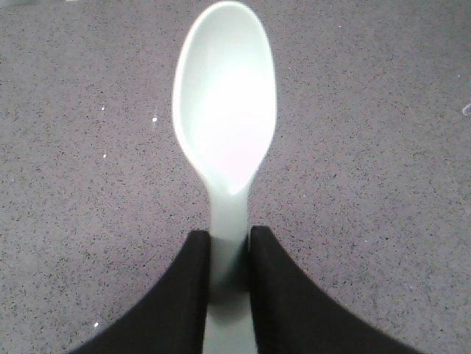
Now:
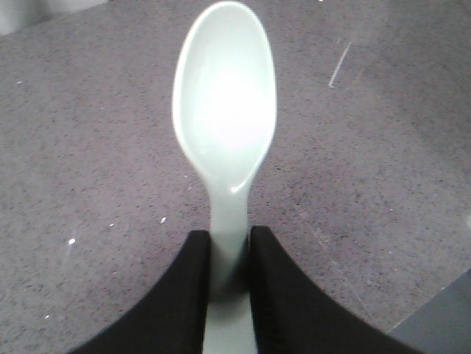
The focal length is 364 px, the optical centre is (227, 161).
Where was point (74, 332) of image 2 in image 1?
hidden
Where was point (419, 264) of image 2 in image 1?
out of view
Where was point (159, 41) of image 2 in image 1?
[348, 22]
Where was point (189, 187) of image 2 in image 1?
[363, 156]
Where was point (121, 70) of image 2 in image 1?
[312, 39]
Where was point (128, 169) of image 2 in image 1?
[309, 125]
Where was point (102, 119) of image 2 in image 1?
[291, 76]
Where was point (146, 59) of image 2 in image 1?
[335, 34]
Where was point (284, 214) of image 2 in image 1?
[452, 204]
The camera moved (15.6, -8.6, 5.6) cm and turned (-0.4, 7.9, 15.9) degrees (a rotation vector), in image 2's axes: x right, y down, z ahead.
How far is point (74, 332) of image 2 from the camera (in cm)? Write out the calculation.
In image 1: hidden, so can't triangulate
Depth by eye ≈ 38.3 cm
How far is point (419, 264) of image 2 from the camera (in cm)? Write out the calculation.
In image 1: out of view, so can't triangulate
Depth by eye ≈ 43.7 cm
